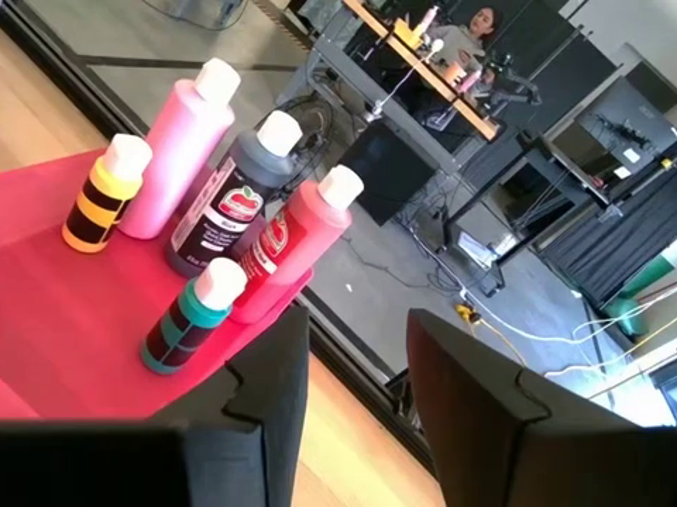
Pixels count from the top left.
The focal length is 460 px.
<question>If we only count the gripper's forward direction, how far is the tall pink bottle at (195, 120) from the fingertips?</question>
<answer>24.6 centimeters.</answer>
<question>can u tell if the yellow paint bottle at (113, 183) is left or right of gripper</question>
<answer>Left.</answer>
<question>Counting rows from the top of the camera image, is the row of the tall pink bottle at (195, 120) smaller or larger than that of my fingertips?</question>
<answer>Smaller.</answer>
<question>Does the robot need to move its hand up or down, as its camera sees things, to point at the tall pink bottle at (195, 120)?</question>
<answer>Up.</answer>
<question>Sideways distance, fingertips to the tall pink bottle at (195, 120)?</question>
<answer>Left 10.1 centimeters.</answer>
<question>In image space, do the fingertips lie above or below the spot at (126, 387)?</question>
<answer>Above.</answer>
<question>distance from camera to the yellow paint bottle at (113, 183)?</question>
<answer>31.8 centimeters.</answer>
